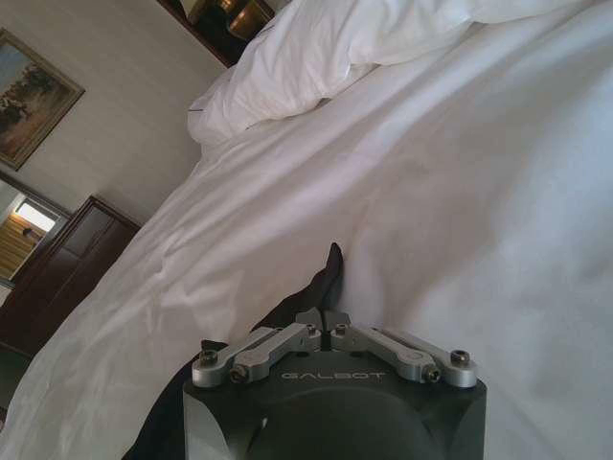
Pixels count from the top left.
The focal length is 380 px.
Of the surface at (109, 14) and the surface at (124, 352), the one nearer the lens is the surface at (124, 352).
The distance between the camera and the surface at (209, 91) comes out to 1.29 meters.
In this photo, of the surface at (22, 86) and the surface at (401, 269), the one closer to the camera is the surface at (401, 269).
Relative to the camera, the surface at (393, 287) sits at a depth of 0.22 meters.
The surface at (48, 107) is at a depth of 2.80 meters.
